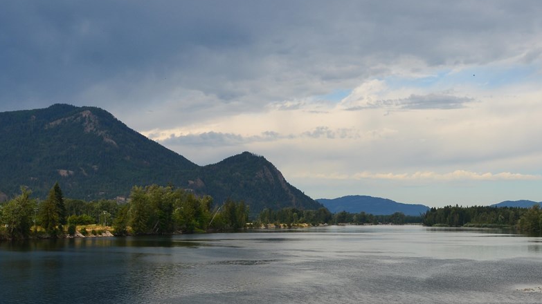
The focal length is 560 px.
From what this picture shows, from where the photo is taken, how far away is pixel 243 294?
56981 millimetres

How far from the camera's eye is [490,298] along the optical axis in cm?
5247

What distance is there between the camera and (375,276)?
240 feet

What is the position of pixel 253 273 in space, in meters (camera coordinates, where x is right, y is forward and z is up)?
(-2.20, 76.99, -16.95)

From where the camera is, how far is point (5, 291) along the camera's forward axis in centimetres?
5938

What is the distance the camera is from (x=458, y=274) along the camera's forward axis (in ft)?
243

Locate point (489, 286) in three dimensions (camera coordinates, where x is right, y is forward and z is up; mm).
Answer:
(25231, 61152, -15678)

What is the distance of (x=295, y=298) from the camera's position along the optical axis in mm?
54237

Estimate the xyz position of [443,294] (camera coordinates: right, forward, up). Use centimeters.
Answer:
(1801, 5564, -1500)

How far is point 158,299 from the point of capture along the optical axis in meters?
54.2

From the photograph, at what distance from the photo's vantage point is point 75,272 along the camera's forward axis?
7713cm

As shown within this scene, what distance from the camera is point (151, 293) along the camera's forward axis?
58228mm
